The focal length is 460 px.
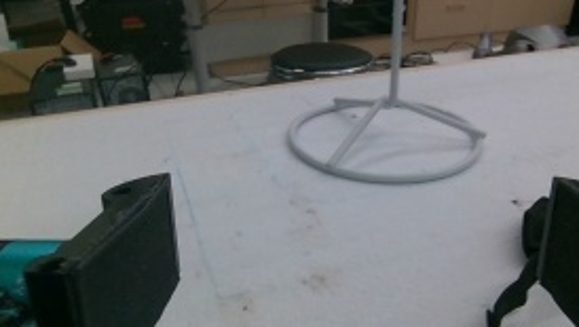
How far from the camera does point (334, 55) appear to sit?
4.497 feet

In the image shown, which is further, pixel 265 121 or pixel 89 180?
pixel 265 121

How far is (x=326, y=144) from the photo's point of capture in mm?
326

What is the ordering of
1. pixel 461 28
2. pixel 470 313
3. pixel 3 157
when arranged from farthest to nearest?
pixel 461 28, pixel 3 157, pixel 470 313

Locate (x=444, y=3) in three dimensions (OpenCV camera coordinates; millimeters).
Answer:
(951, -980, 2778)

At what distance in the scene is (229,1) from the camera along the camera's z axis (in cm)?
237.0

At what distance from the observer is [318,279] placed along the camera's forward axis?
0.201 meters

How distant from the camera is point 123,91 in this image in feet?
5.202

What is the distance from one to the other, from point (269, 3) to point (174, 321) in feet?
7.854

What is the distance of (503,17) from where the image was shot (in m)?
2.949

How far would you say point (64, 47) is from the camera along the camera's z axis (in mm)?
2170

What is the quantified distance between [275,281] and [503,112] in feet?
0.862

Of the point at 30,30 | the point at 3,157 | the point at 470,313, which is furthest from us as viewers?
the point at 30,30

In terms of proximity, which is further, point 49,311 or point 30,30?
point 30,30

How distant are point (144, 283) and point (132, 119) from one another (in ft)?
1.055

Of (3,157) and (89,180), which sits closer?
(89,180)

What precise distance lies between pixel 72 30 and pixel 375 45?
1.723 m

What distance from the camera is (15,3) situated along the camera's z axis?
100.10 inches

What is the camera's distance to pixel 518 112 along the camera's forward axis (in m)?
0.366

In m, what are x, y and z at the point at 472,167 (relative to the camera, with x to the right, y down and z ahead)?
(0.116, 0.003, 0.286)

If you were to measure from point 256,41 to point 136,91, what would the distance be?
553 millimetres

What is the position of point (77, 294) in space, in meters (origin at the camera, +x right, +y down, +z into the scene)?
(-0.029, 0.018, 0.063)

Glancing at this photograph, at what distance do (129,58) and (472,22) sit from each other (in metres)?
2.152
